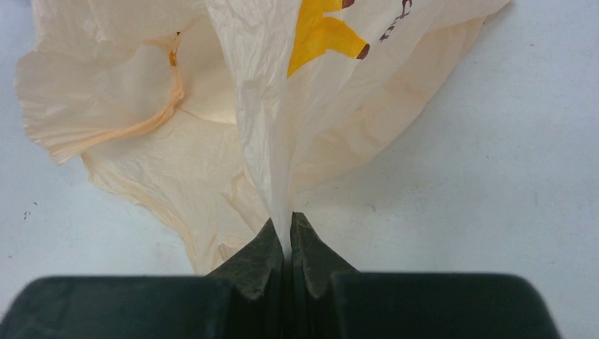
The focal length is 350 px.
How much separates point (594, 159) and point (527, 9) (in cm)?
13.3

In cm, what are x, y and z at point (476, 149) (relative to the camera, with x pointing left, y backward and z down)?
(-13.7, -26.9, -1.6)

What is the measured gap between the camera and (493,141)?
0.267 meters

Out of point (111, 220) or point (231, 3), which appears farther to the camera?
point (111, 220)

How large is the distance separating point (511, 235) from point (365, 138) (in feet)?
0.421

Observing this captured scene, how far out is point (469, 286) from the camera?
3.2cm

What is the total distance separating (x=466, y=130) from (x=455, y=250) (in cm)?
9.4

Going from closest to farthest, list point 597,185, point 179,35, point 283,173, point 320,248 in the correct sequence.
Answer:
1. point 320,248
2. point 283,173
3. point 597,185
4. point 179,35

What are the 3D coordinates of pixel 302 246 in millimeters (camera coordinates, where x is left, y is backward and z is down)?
(-1, -100, 22)

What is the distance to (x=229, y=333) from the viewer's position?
34mm

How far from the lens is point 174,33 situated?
0.315 meters

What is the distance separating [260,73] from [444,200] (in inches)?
7.58

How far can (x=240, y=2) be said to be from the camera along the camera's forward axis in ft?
0.434

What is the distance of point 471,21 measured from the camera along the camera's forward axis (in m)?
0.292

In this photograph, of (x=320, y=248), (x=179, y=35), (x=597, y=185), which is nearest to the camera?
(x=320, y=248)

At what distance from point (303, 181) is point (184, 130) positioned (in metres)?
0.129

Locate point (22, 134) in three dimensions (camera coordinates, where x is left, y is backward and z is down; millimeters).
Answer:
(318, -389, -40)

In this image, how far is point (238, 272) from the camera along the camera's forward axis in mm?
80

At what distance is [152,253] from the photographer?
312 millimetres

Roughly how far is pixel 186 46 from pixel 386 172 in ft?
0.718

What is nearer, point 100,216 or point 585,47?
point 585,47

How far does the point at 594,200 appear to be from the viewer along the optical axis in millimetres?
241

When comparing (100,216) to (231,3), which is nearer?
(231,3)
